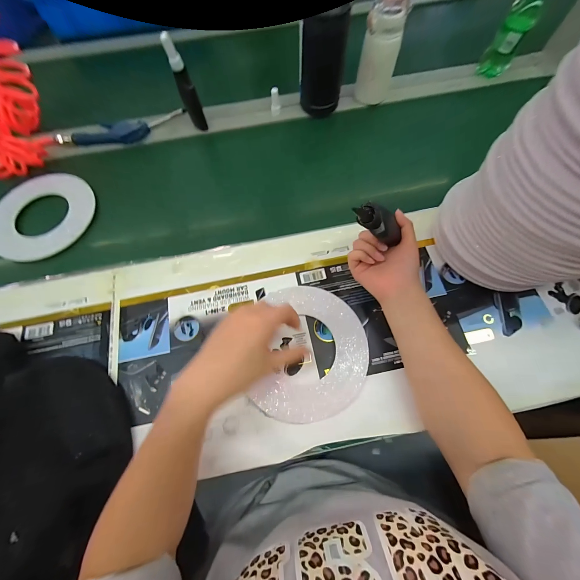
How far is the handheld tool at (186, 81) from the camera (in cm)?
49.3
